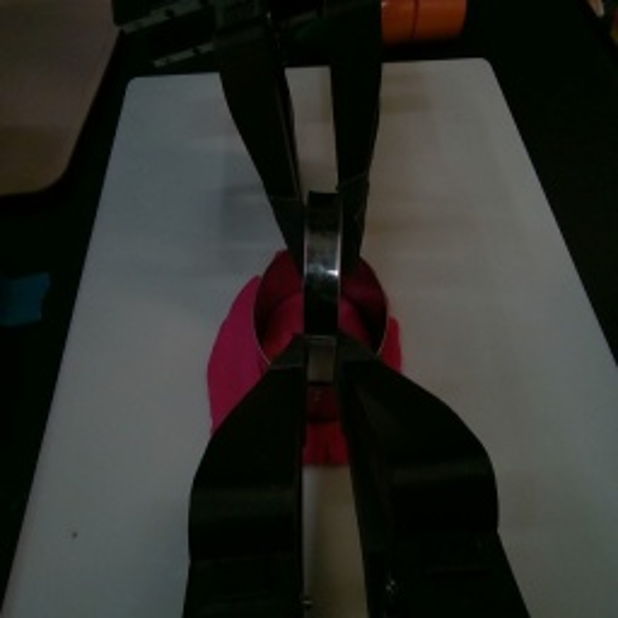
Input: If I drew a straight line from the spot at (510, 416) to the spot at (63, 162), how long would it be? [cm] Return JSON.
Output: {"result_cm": 23.0}
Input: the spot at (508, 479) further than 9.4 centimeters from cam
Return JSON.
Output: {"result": true}
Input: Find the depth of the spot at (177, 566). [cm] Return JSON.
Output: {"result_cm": 12.7}
